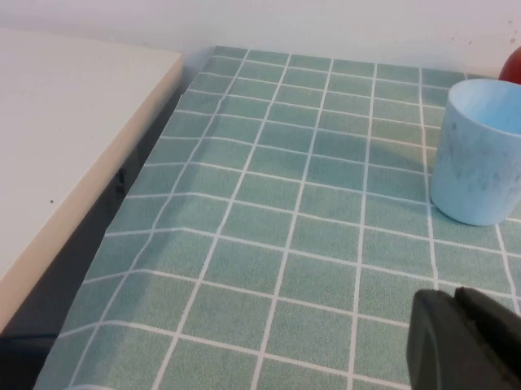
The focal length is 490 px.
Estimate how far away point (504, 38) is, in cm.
58.6
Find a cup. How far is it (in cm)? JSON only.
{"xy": [479, 151], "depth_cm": 33.2}
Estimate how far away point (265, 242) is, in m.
0.354
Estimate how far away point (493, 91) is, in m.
0.375
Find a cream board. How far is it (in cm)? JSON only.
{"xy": [57, 138], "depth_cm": 44.4}
